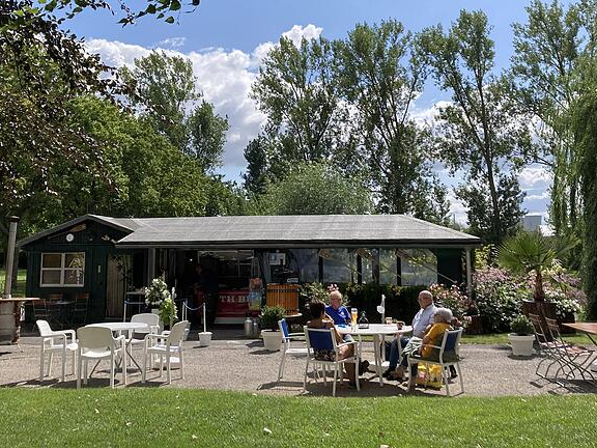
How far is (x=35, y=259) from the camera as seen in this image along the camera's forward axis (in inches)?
663

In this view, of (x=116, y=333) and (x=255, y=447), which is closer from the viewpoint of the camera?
(x=255, y=447)

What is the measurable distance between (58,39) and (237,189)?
4347cm

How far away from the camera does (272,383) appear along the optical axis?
26.2 feet

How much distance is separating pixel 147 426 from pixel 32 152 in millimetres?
3371

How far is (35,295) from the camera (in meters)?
16.6

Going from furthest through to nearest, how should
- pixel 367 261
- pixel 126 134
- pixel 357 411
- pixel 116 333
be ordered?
pixel 126 134
pixel 367 261
pixel 116 333
pixel 357 411

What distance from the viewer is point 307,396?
6966mm

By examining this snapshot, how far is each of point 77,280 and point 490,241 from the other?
26.0 m

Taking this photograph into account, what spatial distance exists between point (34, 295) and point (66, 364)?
799 centimetres

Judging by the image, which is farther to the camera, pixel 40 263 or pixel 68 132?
pixel 40 263

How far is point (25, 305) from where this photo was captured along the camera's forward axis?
16.8 m

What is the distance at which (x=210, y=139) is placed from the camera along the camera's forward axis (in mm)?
44452

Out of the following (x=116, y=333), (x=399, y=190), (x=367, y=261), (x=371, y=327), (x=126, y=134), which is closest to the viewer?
(x=371, y=327)

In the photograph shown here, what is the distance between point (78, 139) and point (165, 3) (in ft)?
11.7

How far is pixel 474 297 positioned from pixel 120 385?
31.0 feet

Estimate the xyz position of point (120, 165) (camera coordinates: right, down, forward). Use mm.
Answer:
(-8624, -2840, 26499)

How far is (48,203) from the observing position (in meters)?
23.3

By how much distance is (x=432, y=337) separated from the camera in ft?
23.7

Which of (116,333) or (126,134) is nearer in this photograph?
(116,333)

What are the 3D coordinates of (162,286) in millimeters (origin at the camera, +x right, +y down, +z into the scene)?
(-3394, 1560, 13625)

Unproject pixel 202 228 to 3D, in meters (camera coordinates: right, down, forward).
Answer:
(-3.07, 0.15, 17.55)

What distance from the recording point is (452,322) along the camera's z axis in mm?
8027
